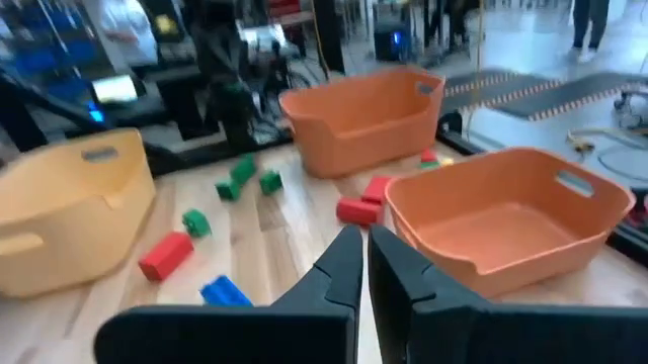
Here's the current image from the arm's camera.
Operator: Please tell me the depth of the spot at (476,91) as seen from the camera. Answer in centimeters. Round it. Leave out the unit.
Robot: 353
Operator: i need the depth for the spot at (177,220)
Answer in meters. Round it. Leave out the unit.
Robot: 0.53
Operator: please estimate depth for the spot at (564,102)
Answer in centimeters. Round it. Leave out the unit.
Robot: 295
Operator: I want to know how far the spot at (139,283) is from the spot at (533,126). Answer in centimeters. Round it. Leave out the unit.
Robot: 296
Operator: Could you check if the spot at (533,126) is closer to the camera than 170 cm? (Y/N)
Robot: N
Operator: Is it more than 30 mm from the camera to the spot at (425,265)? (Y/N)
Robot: Y
